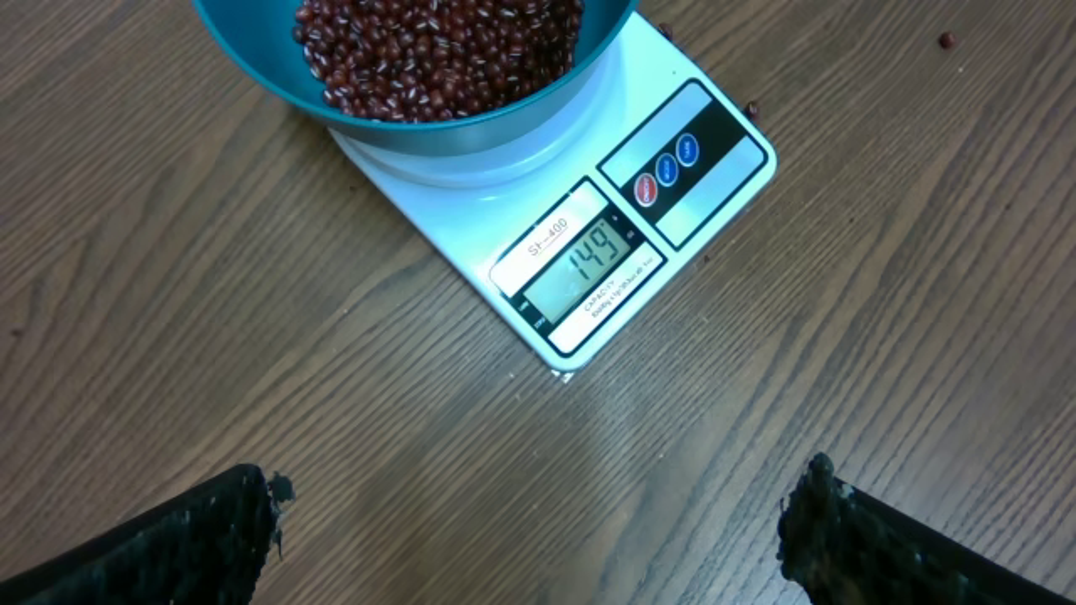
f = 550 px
### If the fingers spread to 0.01 m, is the display too wide for them?
[1] Yes
[2] No
[1] Yes

### Could you work out how the scale at (569, 215) must move to reach the display at (589, 259), in terms of the camera's left/right, up/down and forward/back?
[1] 0.01 m to the right, 0.02 m down, 0.00 m back
[2] 0.01 m to the right, 0.02 m up, 0.00 m back
[1] 0.01 m to the right, 0.02 m down, 0.00 m back

